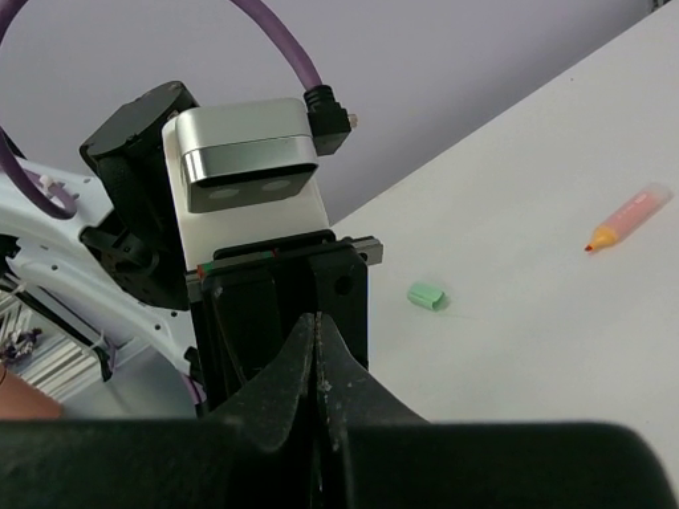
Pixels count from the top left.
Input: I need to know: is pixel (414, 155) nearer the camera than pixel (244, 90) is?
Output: No.
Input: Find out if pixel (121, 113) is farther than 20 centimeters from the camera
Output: Yes.
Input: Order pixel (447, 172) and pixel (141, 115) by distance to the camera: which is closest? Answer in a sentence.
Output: Measured from the camera, the closer of pixel (447, 172) and pixel (141, 115) is pixel (141, 115).
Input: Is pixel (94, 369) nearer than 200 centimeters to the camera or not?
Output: Yes.
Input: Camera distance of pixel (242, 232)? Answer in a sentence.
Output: The camera sees pixel (242, 232) at a depth of 19.6 centimeters.
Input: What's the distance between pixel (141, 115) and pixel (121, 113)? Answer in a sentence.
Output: The straight-line distance between pixel (141, 115) and pixel (121, 113) is 2.5 centimeters.
